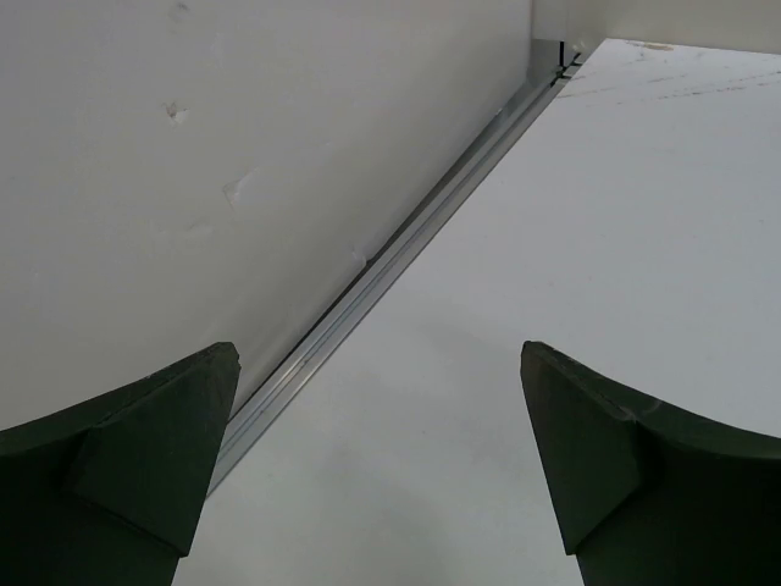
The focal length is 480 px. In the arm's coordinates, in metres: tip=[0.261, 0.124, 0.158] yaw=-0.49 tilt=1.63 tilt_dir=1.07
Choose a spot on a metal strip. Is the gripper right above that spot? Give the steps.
Metal strip: at (277, 396)
Spot straight below the gripper: (435, 509)
Error right in the image ≈ -0.108 m
Error up in the image ≈ 0.088 m
Image right, in the arm's axes = (cos(yaw), sin(yaw)) = (cos(-0.49), sin(-0.49)) = (0.882, -0.471)
Image up, in the arm's axes = (-sin(yaw), cos(yaw)) = (0.471, 0.882)
Move = error right × image right + error up × image up = -0.108 × (0.882, -0.471) + 0.088 × (0.471, 0.882) = (-0.054, 0.128) m
New position = tip + move = (0.261, 0.124) + (-0.054, 0.128) = (0.207, 0.252) m
Distance to move = √((-0.054)² + 0.128²) = 0.139 m
Lined up (within 0.02 m)? 0.139 ≥ 0.02, so no
